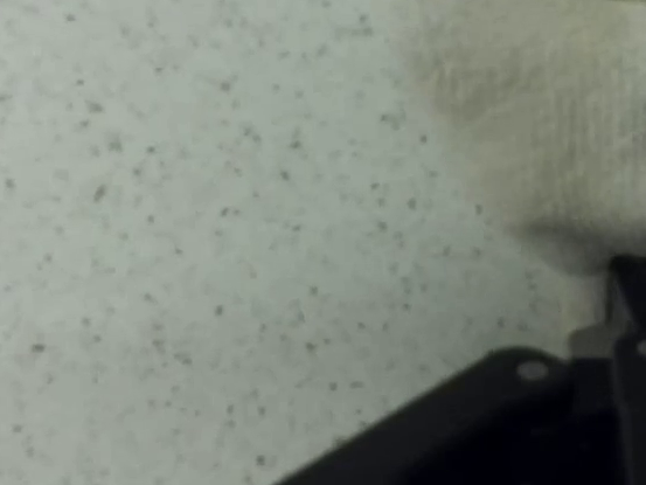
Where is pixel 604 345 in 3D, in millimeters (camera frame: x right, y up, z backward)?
(50, -19, -149)

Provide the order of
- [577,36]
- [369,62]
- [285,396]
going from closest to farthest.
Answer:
[577,36], [369,62], [285,396]

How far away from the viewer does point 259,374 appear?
0.192 m

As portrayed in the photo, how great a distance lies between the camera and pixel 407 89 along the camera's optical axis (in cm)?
17.0

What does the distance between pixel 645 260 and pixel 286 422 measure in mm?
86

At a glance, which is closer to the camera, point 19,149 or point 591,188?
point 591,188

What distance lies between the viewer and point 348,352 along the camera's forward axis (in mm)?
187

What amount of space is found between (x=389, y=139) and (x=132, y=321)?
2.64 inches

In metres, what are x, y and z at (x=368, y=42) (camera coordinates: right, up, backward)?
(0.009, 0.039, -0.168)

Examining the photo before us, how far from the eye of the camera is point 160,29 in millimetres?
174

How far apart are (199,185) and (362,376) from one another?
0.053 metres

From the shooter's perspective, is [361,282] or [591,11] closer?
[591,11]

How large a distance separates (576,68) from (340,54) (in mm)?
50

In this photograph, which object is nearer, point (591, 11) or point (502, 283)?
point (591, 11)

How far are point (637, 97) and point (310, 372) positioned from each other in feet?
0.302

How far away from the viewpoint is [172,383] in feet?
0.640

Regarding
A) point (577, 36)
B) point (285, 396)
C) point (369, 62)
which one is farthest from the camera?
point (285, 396)

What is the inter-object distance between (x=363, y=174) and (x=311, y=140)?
12 mm

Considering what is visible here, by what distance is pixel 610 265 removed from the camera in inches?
6.19

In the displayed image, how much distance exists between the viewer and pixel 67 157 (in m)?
0.184

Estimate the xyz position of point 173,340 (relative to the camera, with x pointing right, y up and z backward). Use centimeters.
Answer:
(-3.1, -2.1, -19.2)

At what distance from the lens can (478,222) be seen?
0.574ft

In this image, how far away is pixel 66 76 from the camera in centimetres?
18.0
